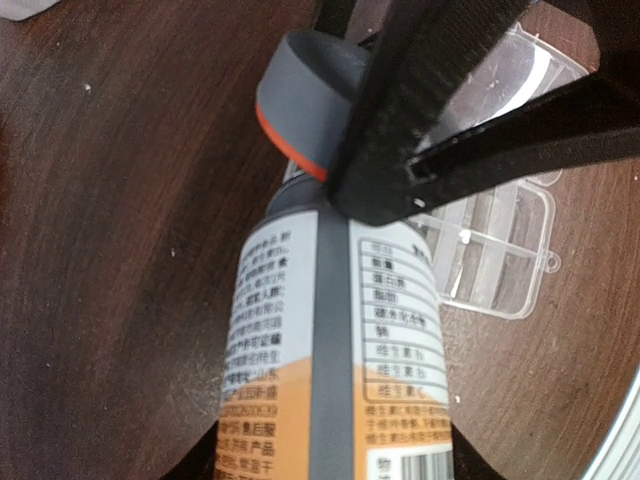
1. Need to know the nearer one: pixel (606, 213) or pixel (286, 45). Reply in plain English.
Of pixel (606, 213) and pixel (286, 45), the shallower in depth is pixel (286, 45).
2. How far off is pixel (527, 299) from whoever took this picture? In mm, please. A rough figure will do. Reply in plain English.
The estimated depth of pixel (527, 299) from the camera is 159 mm.
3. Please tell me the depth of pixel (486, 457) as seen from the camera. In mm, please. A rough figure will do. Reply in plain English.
From the lens, pixel (486, 457) is about 160 mm away.
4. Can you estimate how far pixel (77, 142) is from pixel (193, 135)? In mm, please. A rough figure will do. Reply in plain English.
In the real scene, pixel (193, 135) and pixel (77, 142) are separated by 73 mm, point to point.
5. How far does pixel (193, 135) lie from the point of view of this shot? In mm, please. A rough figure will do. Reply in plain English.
Relative to the camera, pixel (193, 135) sits at a depth of 147 mm.
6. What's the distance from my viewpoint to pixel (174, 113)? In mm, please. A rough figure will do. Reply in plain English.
The z-distance from the camera to pixel (174, 113) is 146 mm.
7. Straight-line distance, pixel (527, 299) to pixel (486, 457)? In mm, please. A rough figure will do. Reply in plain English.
Taking depth into account, pixel (527, 299) and pixel (486, 457) are 98 mm apart.
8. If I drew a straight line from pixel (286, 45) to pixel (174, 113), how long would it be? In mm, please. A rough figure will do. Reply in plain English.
The segment joining pixel (286, 45) and pixel (174, 113) has a length of 112 mm.
